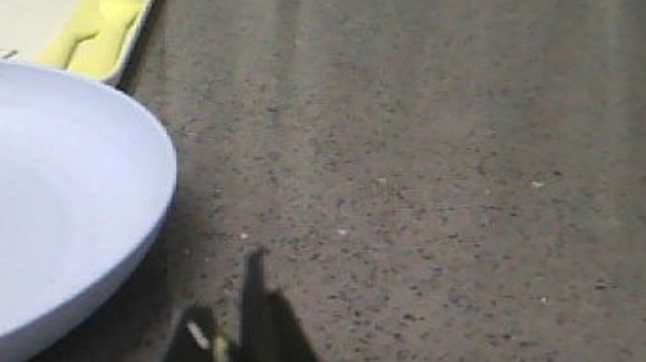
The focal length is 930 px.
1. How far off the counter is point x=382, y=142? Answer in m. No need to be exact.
0.00 m
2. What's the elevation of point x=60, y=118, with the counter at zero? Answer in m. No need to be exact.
0.02 m
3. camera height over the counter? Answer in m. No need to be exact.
0.17 m
